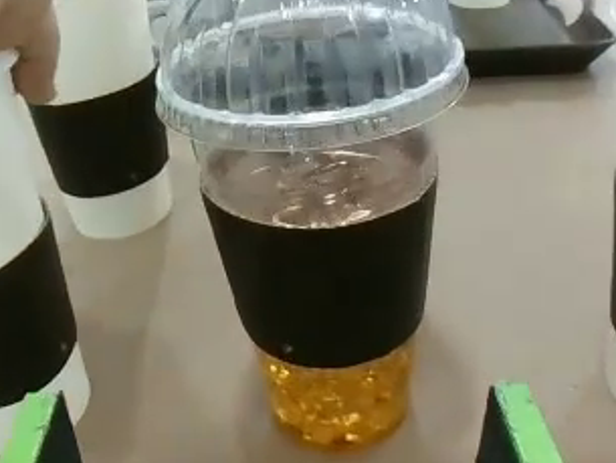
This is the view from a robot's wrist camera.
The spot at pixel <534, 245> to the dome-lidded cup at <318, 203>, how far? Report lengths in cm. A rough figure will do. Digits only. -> 21
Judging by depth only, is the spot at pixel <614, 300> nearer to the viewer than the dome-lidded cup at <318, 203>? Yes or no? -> No.
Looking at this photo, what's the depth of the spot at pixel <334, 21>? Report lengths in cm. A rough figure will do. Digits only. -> 18
